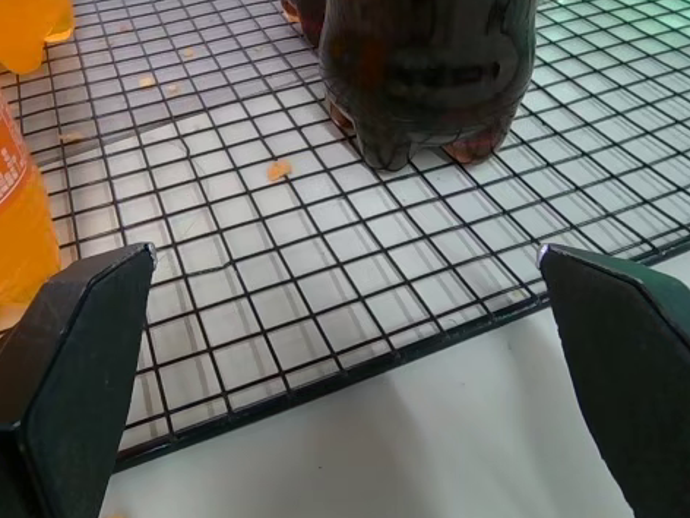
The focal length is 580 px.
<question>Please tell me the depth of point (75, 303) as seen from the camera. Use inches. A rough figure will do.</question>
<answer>around 3 inches</answer>
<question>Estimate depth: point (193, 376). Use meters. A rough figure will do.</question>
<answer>around 0.14 meters</answer>
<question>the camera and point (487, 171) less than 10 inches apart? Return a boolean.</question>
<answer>true</answer>
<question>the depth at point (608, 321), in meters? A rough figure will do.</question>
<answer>around 0.09 meters</answer>
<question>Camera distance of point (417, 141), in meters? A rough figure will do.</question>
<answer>around 0.18 meters</answer>
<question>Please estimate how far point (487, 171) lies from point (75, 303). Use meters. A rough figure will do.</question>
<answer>around 0.15 meters</answer>
